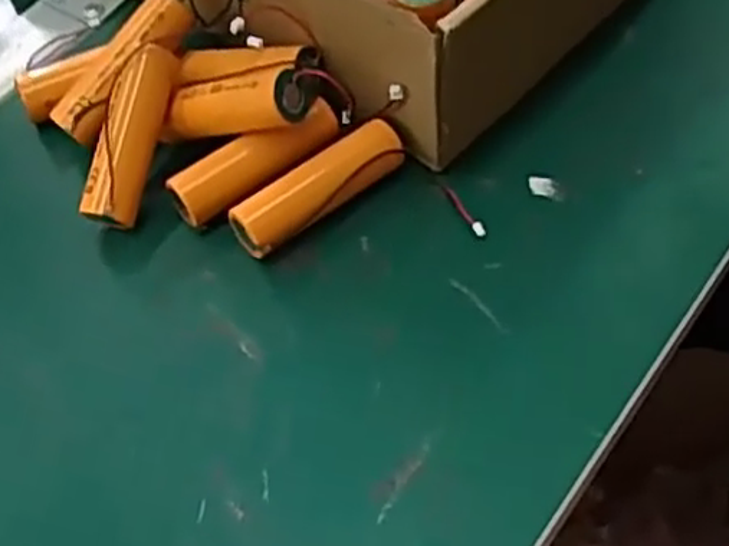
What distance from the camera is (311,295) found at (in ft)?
1.165

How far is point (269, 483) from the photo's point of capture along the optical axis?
12.33 inches

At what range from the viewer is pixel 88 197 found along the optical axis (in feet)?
1.194

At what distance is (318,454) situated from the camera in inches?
12.52

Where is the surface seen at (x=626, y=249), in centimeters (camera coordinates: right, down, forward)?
(9.8, -0.9, 35.8)

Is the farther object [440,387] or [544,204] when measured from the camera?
[544,204]

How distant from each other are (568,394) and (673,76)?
0.554 feet

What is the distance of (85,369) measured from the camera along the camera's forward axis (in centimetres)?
34.7

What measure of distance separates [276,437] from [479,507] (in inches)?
2.81

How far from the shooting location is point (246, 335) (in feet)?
1.134

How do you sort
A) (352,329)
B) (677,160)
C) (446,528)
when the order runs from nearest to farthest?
(446,528) → (352,329) → (677,160)

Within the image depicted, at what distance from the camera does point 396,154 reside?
37.5cm

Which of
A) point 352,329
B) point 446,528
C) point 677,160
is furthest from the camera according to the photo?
point 677,160

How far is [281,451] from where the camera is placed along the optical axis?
1.047 ft

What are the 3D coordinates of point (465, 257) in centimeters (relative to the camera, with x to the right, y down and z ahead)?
(3.8, -0.6, 35.9)

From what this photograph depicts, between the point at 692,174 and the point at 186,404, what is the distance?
21.3 cm

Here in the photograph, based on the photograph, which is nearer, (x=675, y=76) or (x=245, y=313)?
(x=245, y=313)

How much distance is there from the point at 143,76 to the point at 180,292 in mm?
88

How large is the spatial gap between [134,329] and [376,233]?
0.099 meters

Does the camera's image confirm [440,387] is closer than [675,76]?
Yes

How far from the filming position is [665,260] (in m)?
0.353

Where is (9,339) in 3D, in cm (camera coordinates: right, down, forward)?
(-13.4, 2.5, 35.7)

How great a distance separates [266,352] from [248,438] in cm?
3.3
